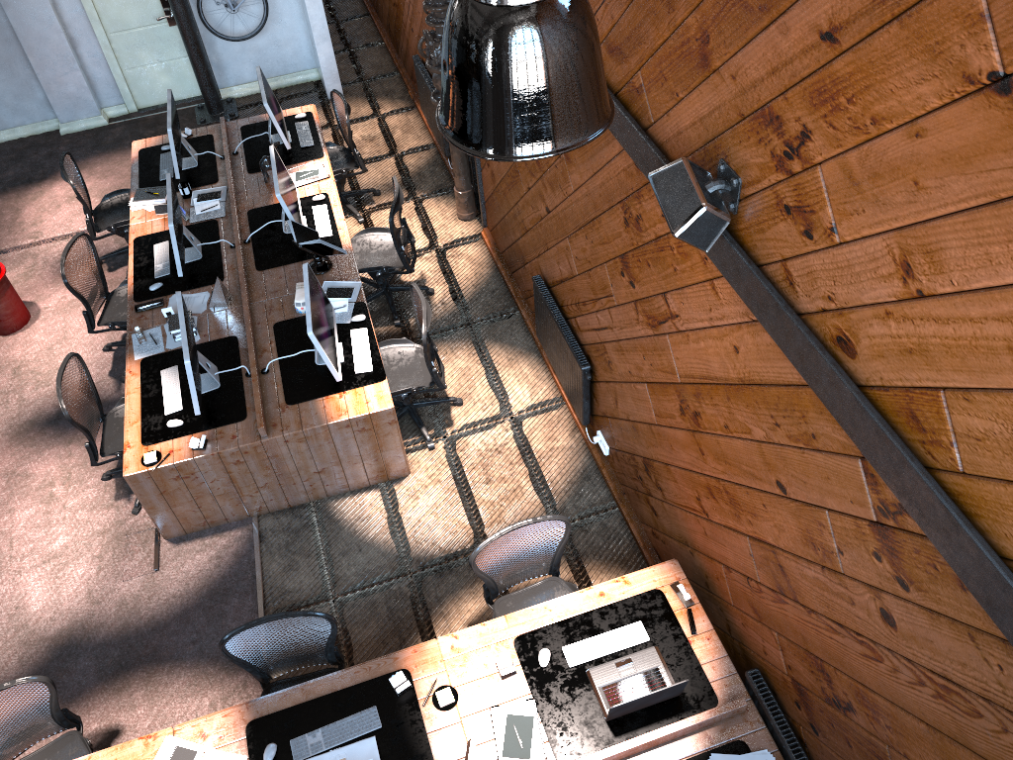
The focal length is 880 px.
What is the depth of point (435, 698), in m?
4.361
